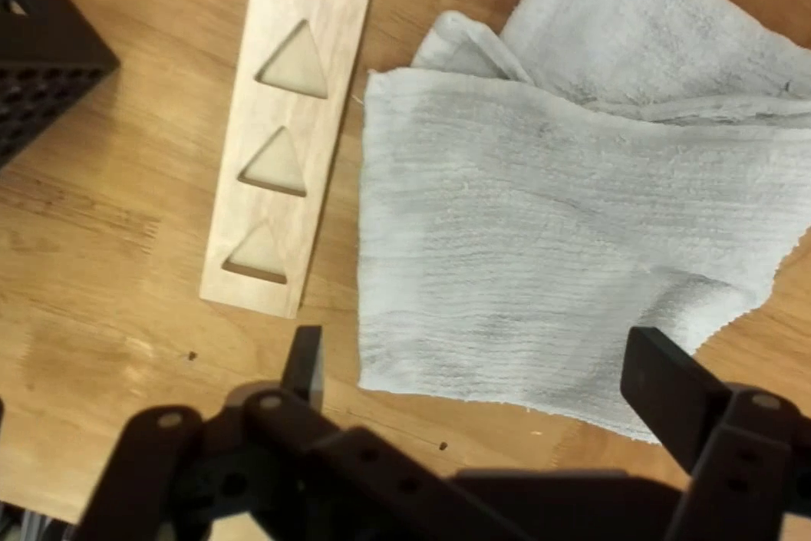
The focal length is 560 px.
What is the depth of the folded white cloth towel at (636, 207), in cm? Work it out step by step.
Real span ≈ 21.4 cm
Edge pixels: (363, 156), (800, 238)
Span in pixels = √((800 - 363)² + (238 - 156)²) = 445 px
Distance = focal length × real span / span in pixels = 560 × 21.4 / 445 = 26.9 cm
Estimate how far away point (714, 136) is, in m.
0.27
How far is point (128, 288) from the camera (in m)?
0.32
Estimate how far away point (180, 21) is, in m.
0.27
